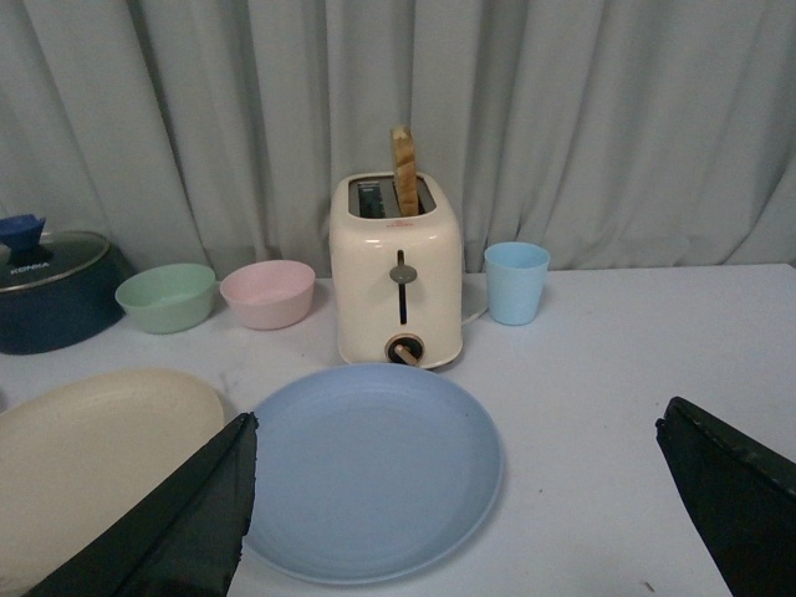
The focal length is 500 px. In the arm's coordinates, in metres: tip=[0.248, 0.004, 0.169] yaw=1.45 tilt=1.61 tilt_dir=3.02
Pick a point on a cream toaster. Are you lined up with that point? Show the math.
Cream toaster: pixel (396, 266)
Where the gripper would land if lowered straight down: below the picture
Gap right in the picture ~ -0.014 m
Gap up in the picture ~ 0.336 m
Picture right, in the arm's axes = (cos(yaw), sin(yaw)) = (cos(1.45), sin(1.45)) = (0.121, 0.993)
Picture up, in the arm's axes = (-sin(yaw), cos(yaw)) = (-0.993, 0.121)
Move = gap right * picture right + gap up * picture up = -0.014 * (0.121, 0.993) + 0.336 * (-0.993, 0.121) = (-0.335, 0.027) m
Target = tip + move = (0.248, 0.004) + (-0.335, 0.027) = (-0.087, 0.031) m
Length of the move = sqrt((-0.335)**2 + 0.027**2) = 0.336 m
Lined up (within 0.02 m)? 0.336 >= 0.02, so no
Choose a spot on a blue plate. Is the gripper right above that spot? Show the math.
Blue plate: pixel (379, 457)
Where the gripper would land if lowered straight down: below the picture
Gap right in the picture ~ -0.032 m
Gap up in the picture ~ 0.242 m
Picture right, in the arm's axes = (cos(yaw), sin(yaw)) = (cos(1.45), sin(1.45)) = (0.121, 0.993)
Picture up, in the arm's axes = (-sin(yaw), cos(yaw)) = (-0.993, 0.121)
Move = gap right * picture right + gap up * picture up = -0.032 * (0.121, 0.993) + 0.242 * (-0.993, 0.121) = (-0.244, -0.002) m
Target = tip + move = (0.248, 0.004) + (-0.244, -0.002) = (0.004, 0.002) m
Length of the move = sqrt((-0.244)**2 + (-0.002)**2) = 0.244 m
Lined up (within 0.02 m)? 0.244 >= 0.02, so no
